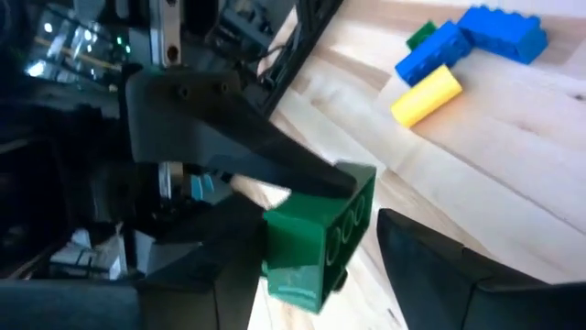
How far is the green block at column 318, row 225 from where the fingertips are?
0.8 inches.
